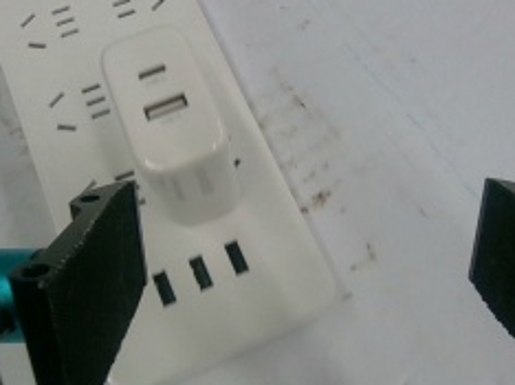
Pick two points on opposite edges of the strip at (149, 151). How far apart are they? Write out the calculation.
Real size ≈ 8.4 cm
Endpoints: (44, 189), (252, 116)
Size in pixels = √((252 − 44)² + (189 − 116)²) = 220 px
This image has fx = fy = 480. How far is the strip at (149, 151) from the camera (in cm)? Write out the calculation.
Distance from the camera = focal length × real size / size in pixels = 480 × 8.4 / 220 = 18.3 cm
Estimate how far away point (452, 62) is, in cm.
23.6
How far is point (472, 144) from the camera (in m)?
0.223
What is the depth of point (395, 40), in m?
0.239
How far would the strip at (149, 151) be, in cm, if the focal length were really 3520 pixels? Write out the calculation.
Distance from the camera = focal length × real size / size in pixels = 3520 × 8.4 / 220 = 134.4 cm
